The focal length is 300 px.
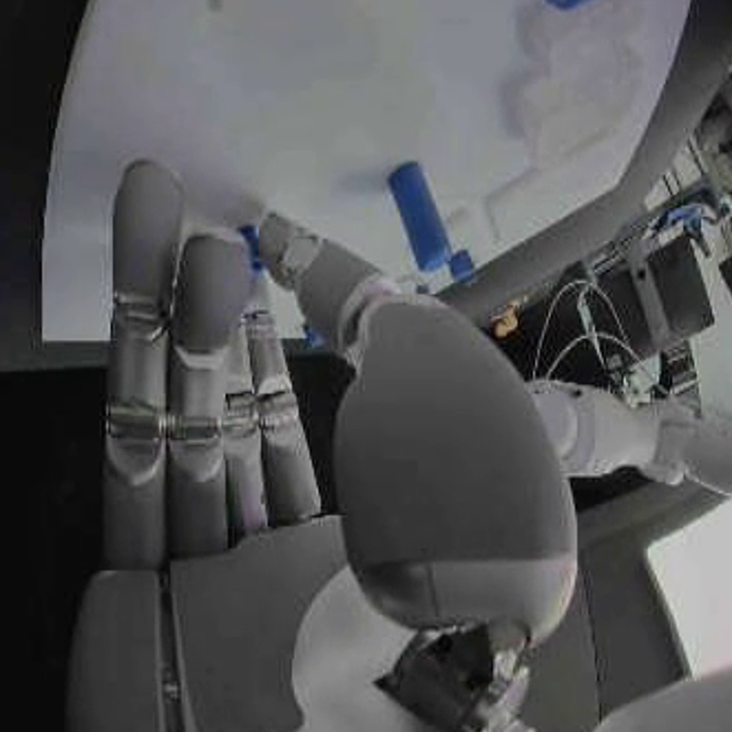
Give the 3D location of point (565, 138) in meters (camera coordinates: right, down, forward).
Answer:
(0.134, -0.114, 0.150)

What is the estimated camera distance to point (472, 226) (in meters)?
0.230

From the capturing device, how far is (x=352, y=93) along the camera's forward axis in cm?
8.8

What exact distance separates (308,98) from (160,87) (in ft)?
0.157

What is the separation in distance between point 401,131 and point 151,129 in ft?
0.319

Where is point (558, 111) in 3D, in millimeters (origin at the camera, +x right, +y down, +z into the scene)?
(115, -113, 129)

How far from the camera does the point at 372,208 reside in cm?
15.6

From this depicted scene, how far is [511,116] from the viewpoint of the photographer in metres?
0.125

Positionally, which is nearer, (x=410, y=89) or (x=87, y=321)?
(x=410, y=89)

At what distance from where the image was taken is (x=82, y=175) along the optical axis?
0.059 m

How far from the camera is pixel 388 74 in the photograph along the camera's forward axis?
8.5 centimetres

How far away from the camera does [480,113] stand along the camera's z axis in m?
0.118

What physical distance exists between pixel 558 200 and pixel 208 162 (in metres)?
0.291

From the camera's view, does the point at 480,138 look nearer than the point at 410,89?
No

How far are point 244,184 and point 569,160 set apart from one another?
0.717 ft

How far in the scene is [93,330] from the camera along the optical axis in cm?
13.5

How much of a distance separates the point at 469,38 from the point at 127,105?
0.377ft

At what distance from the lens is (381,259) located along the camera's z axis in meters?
0.225

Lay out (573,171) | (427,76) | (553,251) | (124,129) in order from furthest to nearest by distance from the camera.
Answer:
(553,251) > (573,171) > (427,76) > (124,129)

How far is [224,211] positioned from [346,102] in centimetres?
6.2

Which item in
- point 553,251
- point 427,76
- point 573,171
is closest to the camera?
point 427,76

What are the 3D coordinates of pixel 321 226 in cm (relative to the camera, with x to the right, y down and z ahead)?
(-2.3, -6.0, 15.0)

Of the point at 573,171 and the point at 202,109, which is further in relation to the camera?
the point at 573,171
